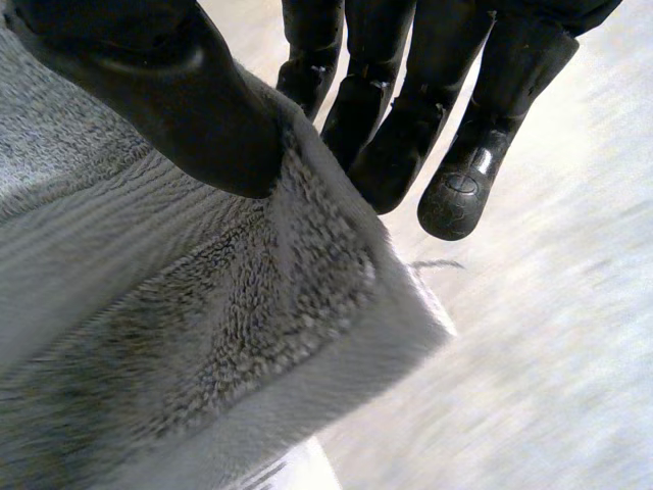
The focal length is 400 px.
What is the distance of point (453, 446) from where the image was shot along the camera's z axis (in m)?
0.50
